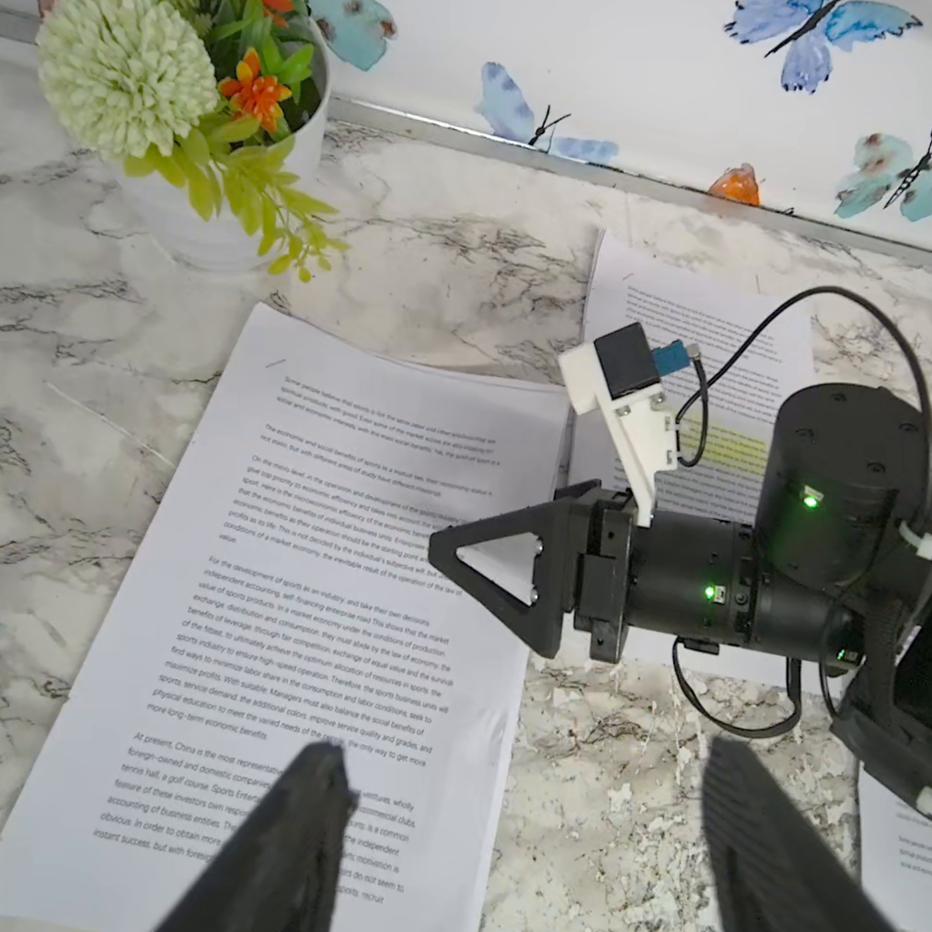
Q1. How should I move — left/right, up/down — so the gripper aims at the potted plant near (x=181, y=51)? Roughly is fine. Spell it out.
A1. left thirteen centimetres / up ten centimetres

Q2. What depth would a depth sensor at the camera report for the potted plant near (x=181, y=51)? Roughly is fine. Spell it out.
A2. twenty-five centimetres

